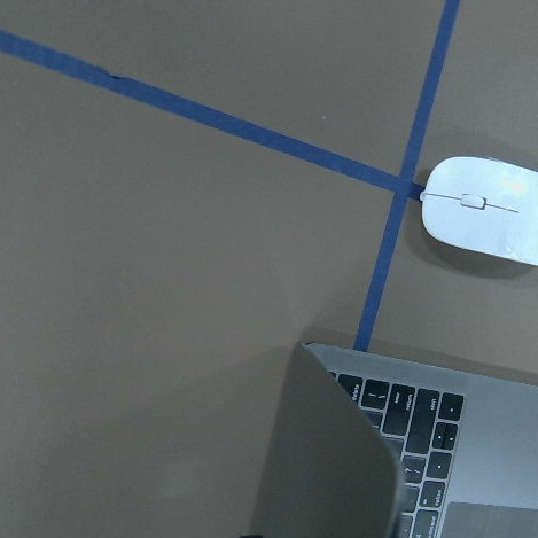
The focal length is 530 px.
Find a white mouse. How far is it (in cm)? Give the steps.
Position in the image: (493, 207)
Opposite edges: (486, 252), (508, 164)
Apparent span = √((508 - 486)² + (252 - 164)²) = 91 px
Actual span ≈ 5.7 cm
Depth = focal length · actual span / apparent span = 530 · 5.7 / 91 = 33.2 cm
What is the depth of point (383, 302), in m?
0.34
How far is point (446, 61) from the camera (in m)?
0.34
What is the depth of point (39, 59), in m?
0.27
